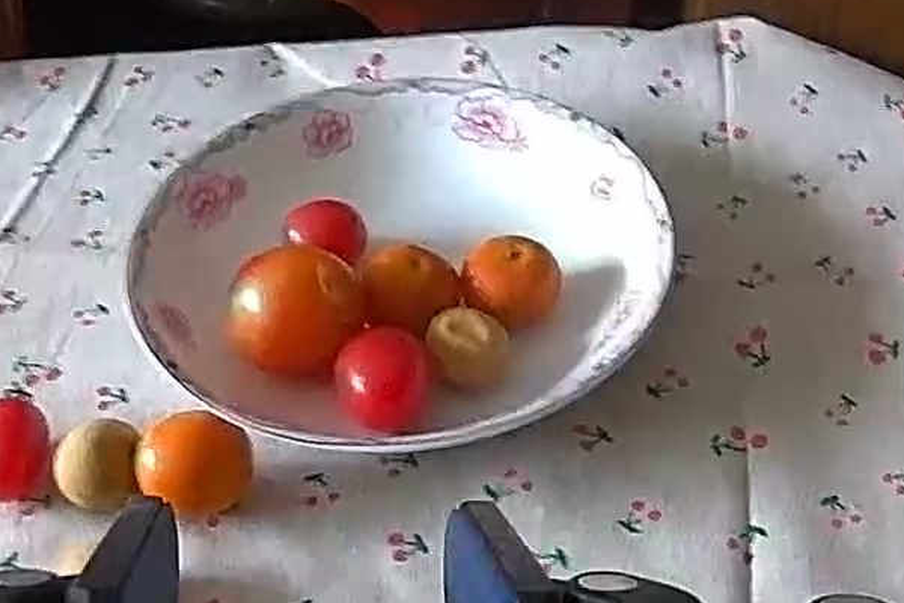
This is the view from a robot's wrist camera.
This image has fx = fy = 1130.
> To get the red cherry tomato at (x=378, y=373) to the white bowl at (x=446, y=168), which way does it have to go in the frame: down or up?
Up
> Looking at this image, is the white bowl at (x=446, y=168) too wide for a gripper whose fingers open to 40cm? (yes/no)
No
